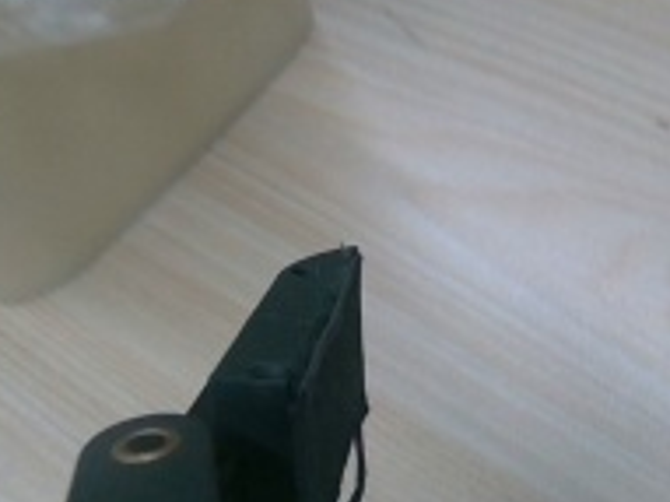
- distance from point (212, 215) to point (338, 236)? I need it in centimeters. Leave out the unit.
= 3.8
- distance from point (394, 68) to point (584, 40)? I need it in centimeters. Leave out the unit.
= 6.0
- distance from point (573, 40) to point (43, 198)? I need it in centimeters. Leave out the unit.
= 15.7
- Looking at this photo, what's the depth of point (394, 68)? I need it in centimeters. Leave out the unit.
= 24.0
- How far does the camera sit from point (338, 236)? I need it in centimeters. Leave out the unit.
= 21.1
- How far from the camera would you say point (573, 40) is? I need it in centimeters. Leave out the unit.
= 23.1
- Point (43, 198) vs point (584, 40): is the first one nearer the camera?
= Yes
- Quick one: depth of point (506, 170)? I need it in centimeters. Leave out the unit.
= 21.0
